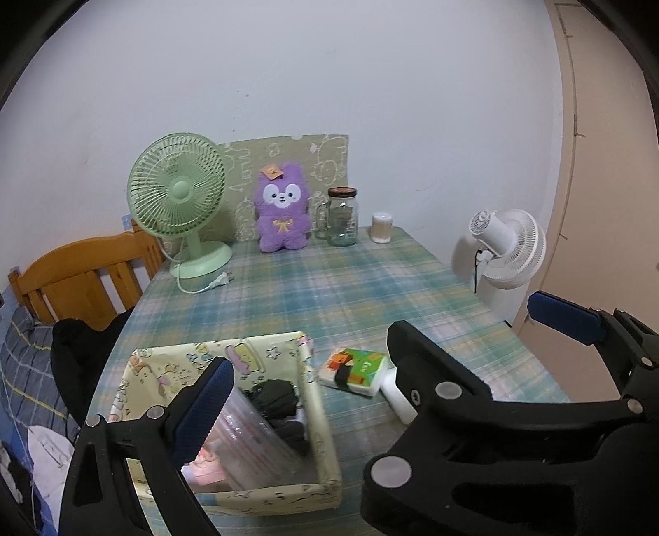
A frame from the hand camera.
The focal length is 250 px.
Prompt: Depth of the yellow patterned fabric box at pixel (317, 417) from the viewer?
A. 17.0cm
B. 11.7cm
C. 24.8cm
D. 8.0cm
Response: A

Prompt: How much farther into the scene does the green desk fan at pixel (181, 198) lie than the point at (181, 444)?
A. 16.7cm
B. 33.8cm
C. 8.3cm
Response: B

Prompt: Depth of the point at (211, 459) from the viewer?
A. 16.1cm
B. 34.1cm
C. 7.6cm
Response: A

Prompt: I'm checking: the purple plush toy at pixel (282, 208) further than 100cm from the camera?
A. Yes
B. No
Response: B

Prompt: How do the cotton swab tub at pixel (382, 227) and the green-and-orange tissue pack at pixel (354, 369) compare, which is closer to the camera?
A. the green-and-orange tissue pack
B. the cotton swab tub
Response: A

Prompt: What is the depth value of the point at (508, 191)?
A. 79.8cm
B. 123.2cm
C. 51.7cm
D. 190.2cm
Response: A

Prompt: Estimate the true distance between the green-and-orange tissue pack at pixel (354, 369) and the purple plush toy at pixel (282, 208).
A. 63.9cm
B. 93.9cm
C. 43.5cm
D. 138.0cm
Response: C

